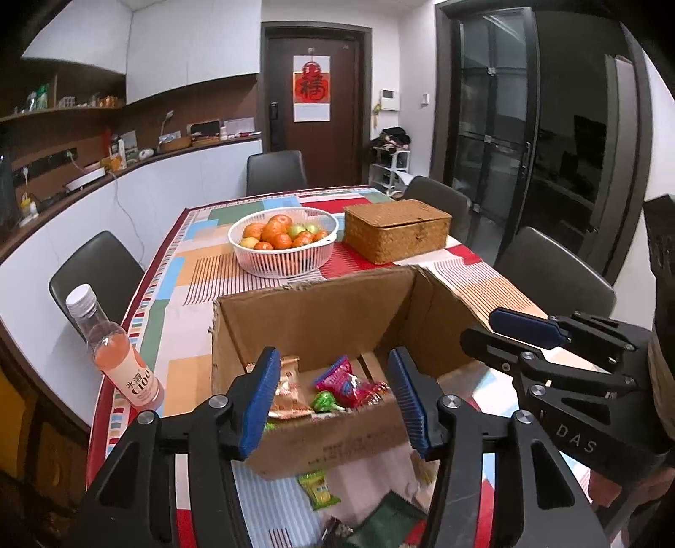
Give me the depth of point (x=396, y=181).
80.4 in
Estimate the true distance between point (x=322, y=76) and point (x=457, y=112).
48.8 in
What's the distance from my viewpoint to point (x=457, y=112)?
56.5 in
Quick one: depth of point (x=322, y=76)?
70.1 in
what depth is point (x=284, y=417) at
10.1 in
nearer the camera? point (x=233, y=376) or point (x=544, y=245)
point (x=233, y=376)
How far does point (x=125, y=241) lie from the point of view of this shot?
43.9 in
